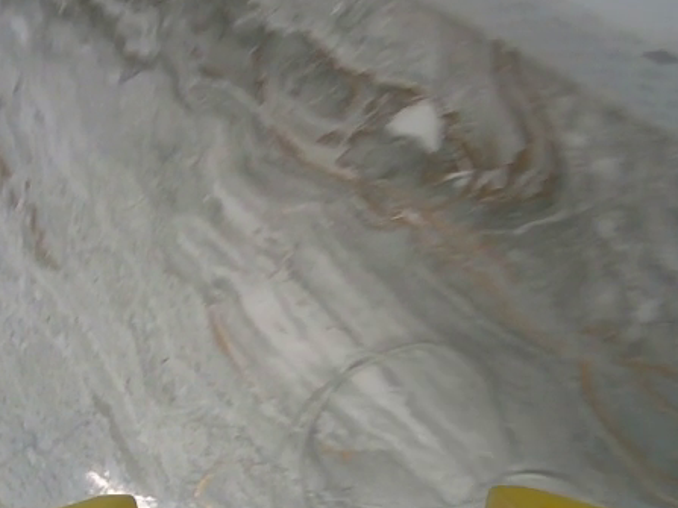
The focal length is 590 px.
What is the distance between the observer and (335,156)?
237 millimetres

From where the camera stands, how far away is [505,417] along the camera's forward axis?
201 millimetres

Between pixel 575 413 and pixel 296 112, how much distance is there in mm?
154

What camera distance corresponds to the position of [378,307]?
219mm

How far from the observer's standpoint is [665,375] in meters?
0.196

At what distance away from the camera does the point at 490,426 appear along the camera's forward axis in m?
0.201

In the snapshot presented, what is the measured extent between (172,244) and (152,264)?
1.2 centimetres

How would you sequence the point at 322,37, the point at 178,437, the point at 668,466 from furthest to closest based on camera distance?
1. the point at 322,37
2. the point at 178,437
3. the point at 668,466

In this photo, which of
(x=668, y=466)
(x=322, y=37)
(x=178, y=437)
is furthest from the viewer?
(x=322, y=37)

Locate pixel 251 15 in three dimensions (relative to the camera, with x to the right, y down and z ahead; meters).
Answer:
(-0.038, -0.103, 0.261)

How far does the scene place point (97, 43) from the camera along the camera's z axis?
0.273 m

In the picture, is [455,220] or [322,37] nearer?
[455,220]

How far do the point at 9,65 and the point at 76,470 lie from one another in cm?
19.3

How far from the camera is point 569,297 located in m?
0.207

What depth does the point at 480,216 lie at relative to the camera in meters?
0.220

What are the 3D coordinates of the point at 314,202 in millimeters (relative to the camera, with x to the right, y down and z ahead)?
(-10, -20, 233)

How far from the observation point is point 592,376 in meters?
0.199

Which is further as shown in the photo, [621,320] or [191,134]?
[191,134]

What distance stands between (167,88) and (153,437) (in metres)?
0.148

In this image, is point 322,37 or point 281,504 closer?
point 281,504

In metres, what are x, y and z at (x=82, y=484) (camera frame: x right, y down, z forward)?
(-0.101, 0.091, 0.222)

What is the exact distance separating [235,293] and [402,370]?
0.071 meters
